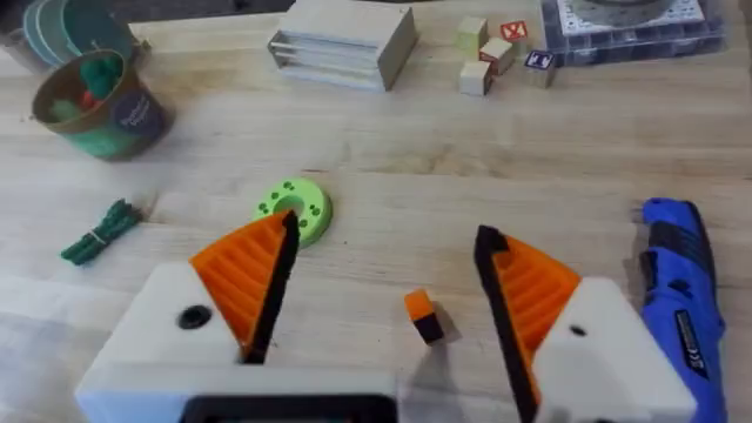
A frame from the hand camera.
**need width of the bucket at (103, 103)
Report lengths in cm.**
11.8 centimeters.

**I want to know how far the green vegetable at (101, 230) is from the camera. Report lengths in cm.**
53.5 centimeters.

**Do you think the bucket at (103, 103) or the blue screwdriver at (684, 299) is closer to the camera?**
The blue screwdriver.

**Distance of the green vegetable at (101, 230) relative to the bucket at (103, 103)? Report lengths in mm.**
159 millimeters.

